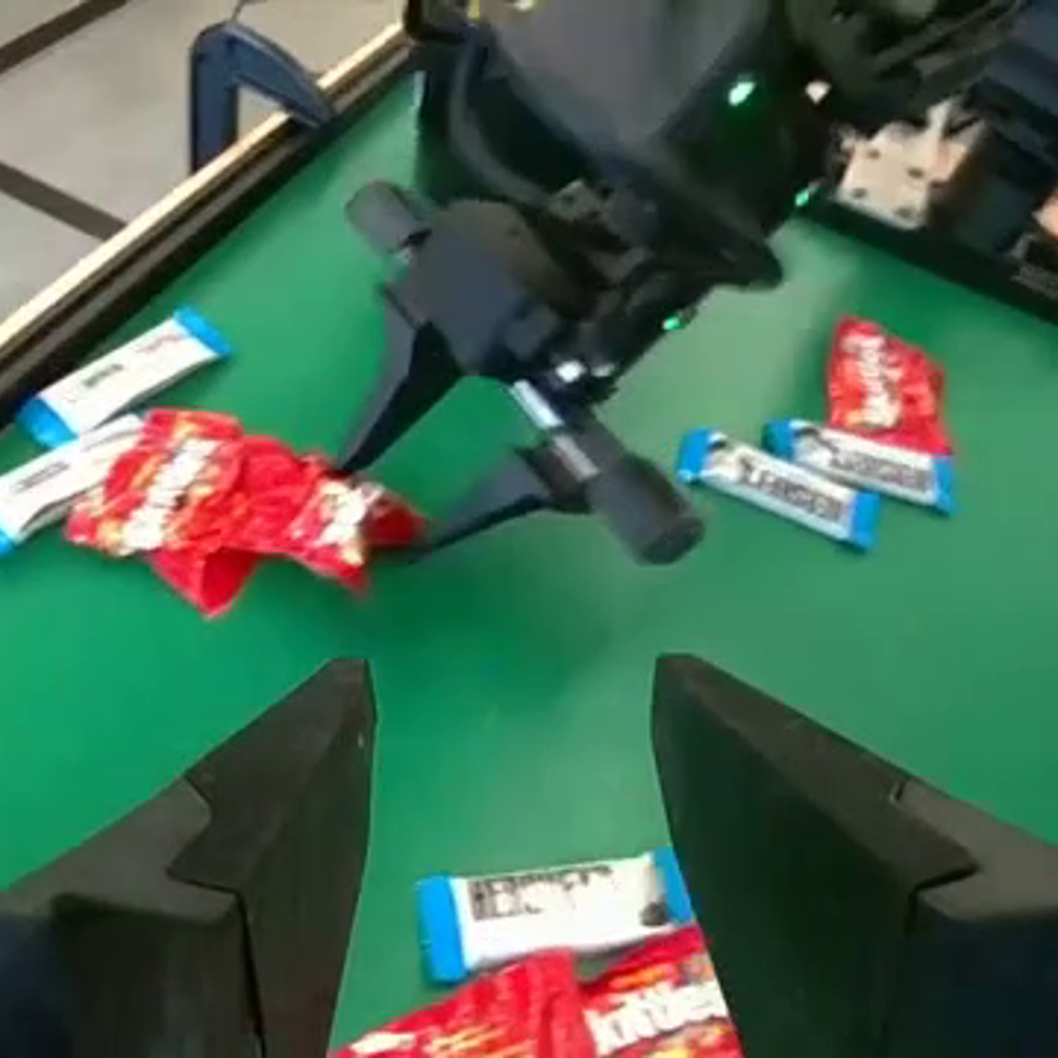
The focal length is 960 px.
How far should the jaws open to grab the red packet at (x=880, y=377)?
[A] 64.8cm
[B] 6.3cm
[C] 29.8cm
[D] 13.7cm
B

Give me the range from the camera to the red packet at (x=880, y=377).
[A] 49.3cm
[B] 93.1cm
A

